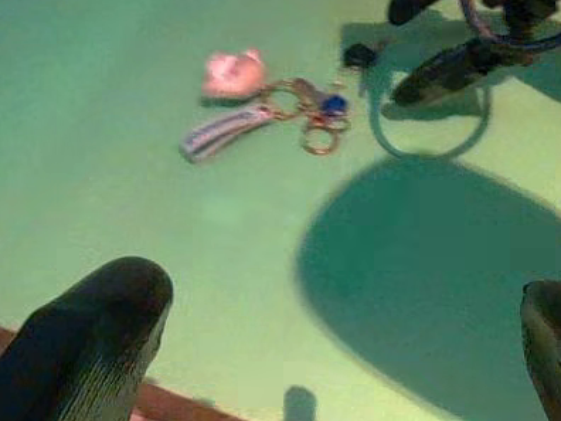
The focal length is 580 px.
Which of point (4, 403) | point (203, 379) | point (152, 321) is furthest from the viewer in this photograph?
point (203, 379)

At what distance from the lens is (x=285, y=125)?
385mm

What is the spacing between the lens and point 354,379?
0.296m

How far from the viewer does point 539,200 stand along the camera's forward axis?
1.157ft

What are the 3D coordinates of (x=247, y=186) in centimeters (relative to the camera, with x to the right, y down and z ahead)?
(-2.0, -1.4, 36.0)

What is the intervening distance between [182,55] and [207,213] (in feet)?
0.436

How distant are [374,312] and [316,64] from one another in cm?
18.6

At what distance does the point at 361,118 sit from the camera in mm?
386

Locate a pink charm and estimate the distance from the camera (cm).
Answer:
[230,70], 38.7 cm

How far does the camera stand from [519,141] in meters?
0.376

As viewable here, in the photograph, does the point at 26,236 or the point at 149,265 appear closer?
the point at 149,265

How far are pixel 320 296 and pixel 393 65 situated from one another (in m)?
0.181

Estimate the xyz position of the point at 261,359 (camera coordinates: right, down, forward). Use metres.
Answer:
(-0.010, 0.079, 0.303)

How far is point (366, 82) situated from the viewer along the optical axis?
0.402m

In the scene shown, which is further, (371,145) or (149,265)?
(371,145)

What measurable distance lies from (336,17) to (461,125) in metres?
0.126

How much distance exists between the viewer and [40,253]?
0.341m

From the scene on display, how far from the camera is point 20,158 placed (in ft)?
1.247
